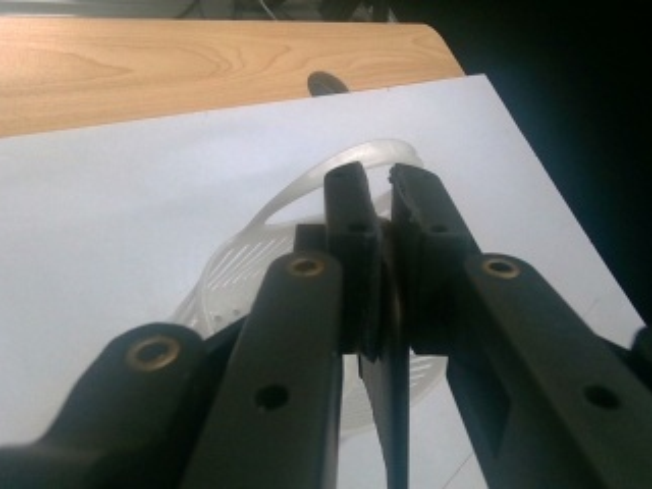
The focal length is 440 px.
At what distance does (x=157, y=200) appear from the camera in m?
0.27

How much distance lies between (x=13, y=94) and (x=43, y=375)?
174mm

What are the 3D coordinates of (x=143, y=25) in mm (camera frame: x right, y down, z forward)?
(-139, -168, 342)

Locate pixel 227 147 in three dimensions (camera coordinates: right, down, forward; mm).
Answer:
(-68, -67, 309)

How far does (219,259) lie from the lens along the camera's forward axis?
182 mm

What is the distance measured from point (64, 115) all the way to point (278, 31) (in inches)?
8.63

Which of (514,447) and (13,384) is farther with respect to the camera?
(13,384)

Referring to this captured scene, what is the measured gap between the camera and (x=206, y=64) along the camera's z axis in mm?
358

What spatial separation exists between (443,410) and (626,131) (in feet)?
2.64

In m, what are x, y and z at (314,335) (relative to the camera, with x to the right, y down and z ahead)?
(-0.002, 0.013, 0.064)

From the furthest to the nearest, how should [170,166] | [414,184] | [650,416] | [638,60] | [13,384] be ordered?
[638,60], [170,166], [13,384], [414,184], [650,416]

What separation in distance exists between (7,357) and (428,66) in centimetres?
50.8

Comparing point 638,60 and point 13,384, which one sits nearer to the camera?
point 13,384

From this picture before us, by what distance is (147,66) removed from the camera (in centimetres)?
32.8

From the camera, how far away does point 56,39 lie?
0.30m

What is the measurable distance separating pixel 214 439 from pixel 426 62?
0.57 meters

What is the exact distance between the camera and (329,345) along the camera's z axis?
0.203 feet

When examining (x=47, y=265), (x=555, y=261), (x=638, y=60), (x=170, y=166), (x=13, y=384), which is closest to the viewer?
(x=13, y=384)

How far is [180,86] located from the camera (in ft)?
1.10

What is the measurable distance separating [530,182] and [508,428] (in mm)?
502

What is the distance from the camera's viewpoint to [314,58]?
1.413 ft

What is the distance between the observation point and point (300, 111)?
360 mm

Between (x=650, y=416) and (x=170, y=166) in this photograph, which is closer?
(x=650, y=416)
